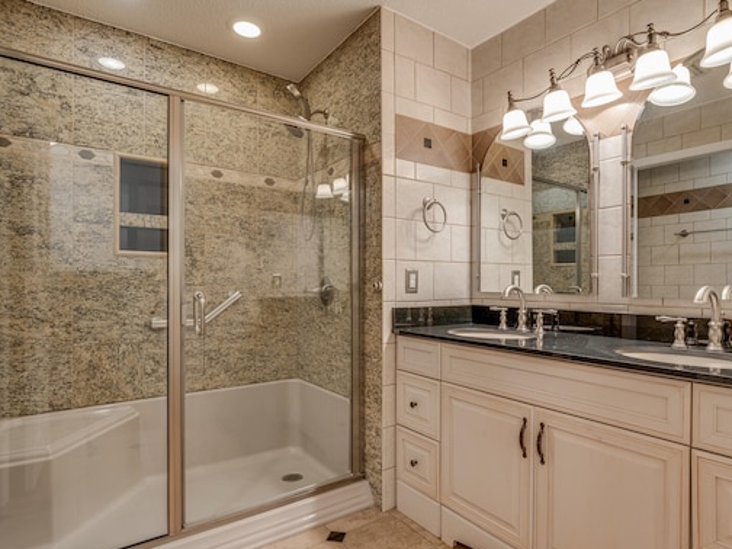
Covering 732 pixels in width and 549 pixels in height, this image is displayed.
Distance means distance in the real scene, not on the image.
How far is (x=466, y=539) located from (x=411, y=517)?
338mm

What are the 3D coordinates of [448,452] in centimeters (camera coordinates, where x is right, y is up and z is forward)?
(36, -77, 175)

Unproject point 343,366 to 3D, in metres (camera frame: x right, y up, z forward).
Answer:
(-0.12, -0.50, 2.23)

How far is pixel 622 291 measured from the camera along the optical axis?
1.73 metres

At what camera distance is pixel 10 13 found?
82.3 inches

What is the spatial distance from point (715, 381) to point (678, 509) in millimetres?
363

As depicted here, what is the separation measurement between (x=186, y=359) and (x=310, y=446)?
36.2 inches

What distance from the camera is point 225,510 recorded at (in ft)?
5.89

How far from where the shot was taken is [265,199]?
238cm

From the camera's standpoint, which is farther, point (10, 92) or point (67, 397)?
point (67, 397)

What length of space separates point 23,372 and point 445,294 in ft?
6.51

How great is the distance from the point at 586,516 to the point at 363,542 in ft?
3.12

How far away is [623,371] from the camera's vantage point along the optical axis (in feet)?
3.83

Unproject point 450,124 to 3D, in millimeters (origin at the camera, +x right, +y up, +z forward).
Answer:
(481, 841, 2313)

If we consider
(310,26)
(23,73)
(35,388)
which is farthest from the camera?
(310,26)

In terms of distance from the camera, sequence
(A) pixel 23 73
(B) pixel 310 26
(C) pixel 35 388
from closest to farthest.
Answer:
(A) pixel 23 73, (C) pixel 35 388, (B) pixel 310 26

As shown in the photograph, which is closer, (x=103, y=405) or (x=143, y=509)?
(x=143, y=509)

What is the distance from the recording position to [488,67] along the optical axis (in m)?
2.31

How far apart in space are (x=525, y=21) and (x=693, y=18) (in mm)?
786

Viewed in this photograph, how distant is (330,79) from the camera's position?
2.51 metres

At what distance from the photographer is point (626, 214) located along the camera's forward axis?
172 cm

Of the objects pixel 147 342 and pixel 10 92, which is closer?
pixel 10 92

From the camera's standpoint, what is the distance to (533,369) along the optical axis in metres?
1.41
